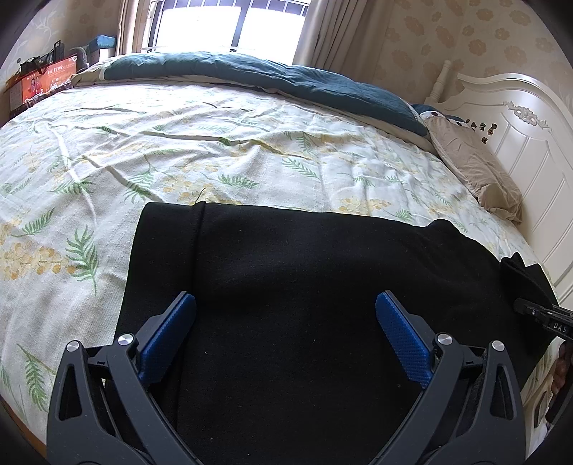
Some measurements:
Find the bed and give the pixel. -> x=214, y=143
Find the black pants. Give the pixel, then the depth in cm. -> x=304, y=286, 11cm
Which lies at a shorter distance from the camera: point x=442, y=95 or the blue quilt at x=286, y=77? -> the blue quilt at x=286, y=77
Length of the straight line joining point x=389, y=251 and point x=301, y=397 in cm? No need to be exact. -> about 11cm
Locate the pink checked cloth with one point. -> not found
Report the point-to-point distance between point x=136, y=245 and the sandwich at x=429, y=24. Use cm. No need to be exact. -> not found
